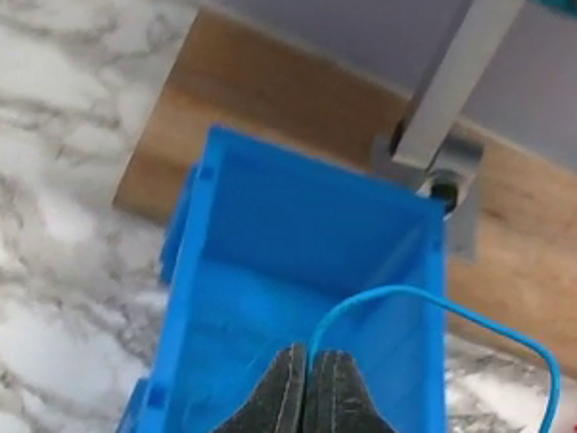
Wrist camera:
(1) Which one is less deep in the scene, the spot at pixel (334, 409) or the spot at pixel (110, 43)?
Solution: spot at pixel (334, 409)
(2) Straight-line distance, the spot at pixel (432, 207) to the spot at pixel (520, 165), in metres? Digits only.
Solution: 0.258
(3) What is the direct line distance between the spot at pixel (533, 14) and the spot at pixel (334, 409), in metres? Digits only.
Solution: 0.593
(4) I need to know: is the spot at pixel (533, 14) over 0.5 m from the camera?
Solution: yes
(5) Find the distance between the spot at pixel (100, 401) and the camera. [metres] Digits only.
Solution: 0.433
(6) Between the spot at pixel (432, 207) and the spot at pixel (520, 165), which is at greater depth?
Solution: spot at pixel (520, 165)
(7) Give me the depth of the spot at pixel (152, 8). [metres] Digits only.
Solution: 0.650
